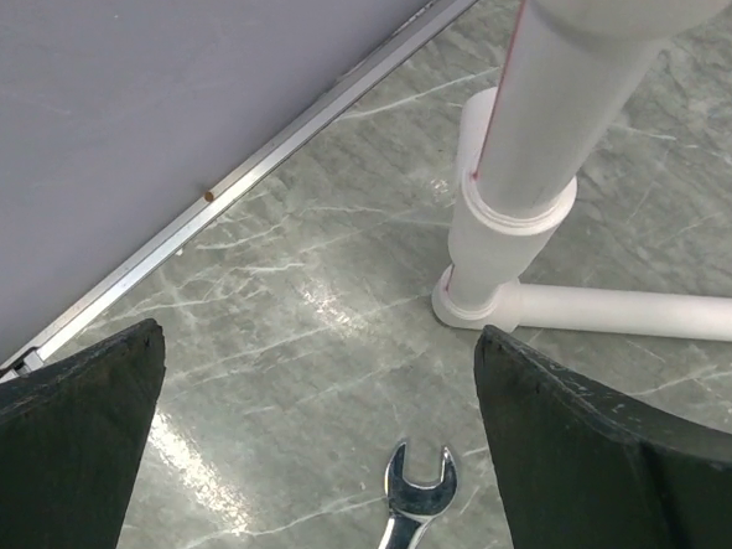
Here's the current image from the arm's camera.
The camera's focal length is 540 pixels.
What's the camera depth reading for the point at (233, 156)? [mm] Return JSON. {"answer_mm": 349}
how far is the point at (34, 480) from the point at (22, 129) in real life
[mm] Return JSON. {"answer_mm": 188}
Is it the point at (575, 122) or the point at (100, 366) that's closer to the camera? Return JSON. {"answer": "point at (100, 366)"}
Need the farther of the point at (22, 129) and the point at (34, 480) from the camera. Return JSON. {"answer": "point at (22, 129)"}
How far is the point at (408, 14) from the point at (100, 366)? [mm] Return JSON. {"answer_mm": 336}
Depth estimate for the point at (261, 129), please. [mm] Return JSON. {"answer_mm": 351}
